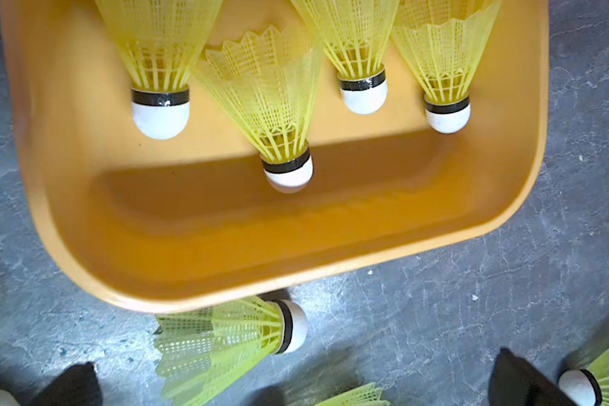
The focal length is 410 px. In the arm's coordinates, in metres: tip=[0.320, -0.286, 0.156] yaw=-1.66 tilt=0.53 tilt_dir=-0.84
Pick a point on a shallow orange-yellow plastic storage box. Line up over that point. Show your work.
Shallow orange-yellow plastic storage box: pixel (165, 226)
Where the gripper would land: (205, 228)
Gap right in the image ≈ -0.019 m
Gap up in the image ≈ 0.001 m
Image right, in the arm's axes = (cos(yaw), sin(yaw)) = (cos(-1.66), sin(-1.66)) = (-0.089, -0.996)
Image up, in the arm's axes = (-sin(yaw), cos(yaw)) = (0.996, -0.089)
Move = gap right × image right + gap up × image up = -0.019 × (-0.089, -0.996) + 0.001 × (0.996, -0.089) = (0.003, 0.019) m
Target = tip + move = (0.320, -0.286) + (0.003, 0.019) = (0.323, -0.267) m
Length of the move = √(0.003² + 0.019²) = 0.019 m
Already lined up (within 0.02 m)? 0.019 < 0.02, so yes
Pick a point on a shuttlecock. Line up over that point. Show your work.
Shuttlecock: pixel (218, 358)
Where the gripper would land: (205, 228)
Gap right in the image ≈ -0.002 m
Gap up in the image ≈ -0.043 m
Image right, in the arm's axes = (cos(yaw), sin(yaw)) = (cos(-1.66), sin(-1.66)) = (-0.089, -0.996)
Image up, in the arm's axes = (-sin(yaw), cos(yaw)) = (0.996, -0.089)
Move = gap right × image right + gap up × image up = -0.002 × (-0.089, -0.996) + (-0.043) × (0.996, -0.089) = (-0.043, 0.006) m
Target = tip + move = (0.320, -0.286) + (-0.043, 0.006) = (0.277, -0.280) m
Length of the move = √((-0.043)² + 0.006²) = 0.043 m
Already lined up (within 0.02 m)? 0.043 ≥ 0.02, so no
